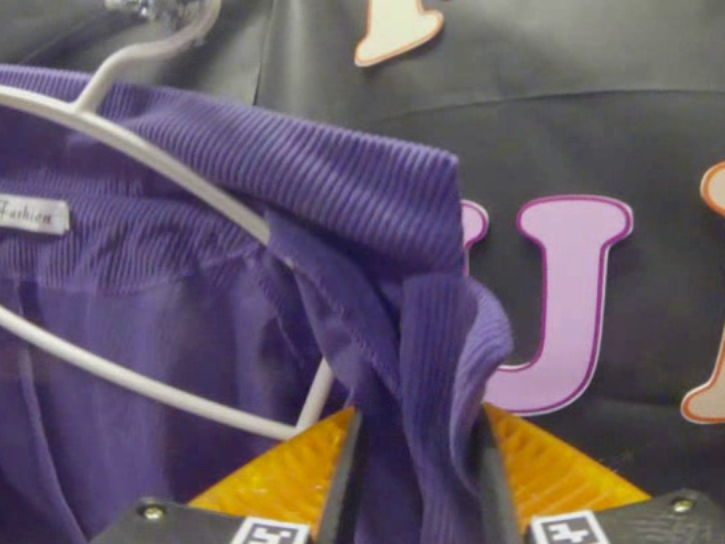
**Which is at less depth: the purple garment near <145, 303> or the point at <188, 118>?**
The point at <188, 118>.

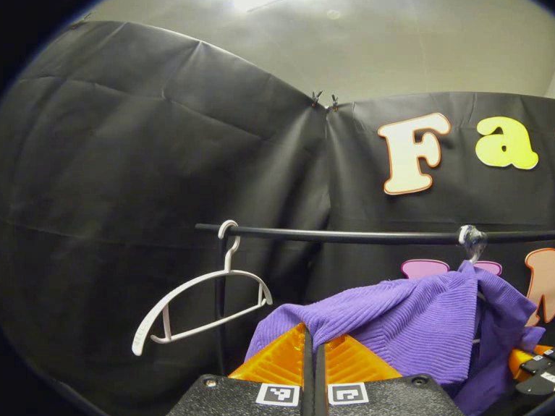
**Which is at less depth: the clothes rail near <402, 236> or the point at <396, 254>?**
The clothes rail near <402, 236>.

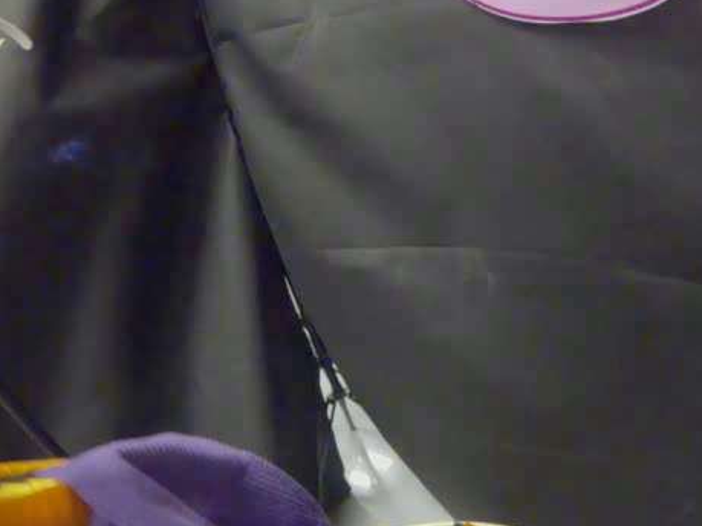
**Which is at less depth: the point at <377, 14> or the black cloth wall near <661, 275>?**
The black cloth wall near <661, 275>.

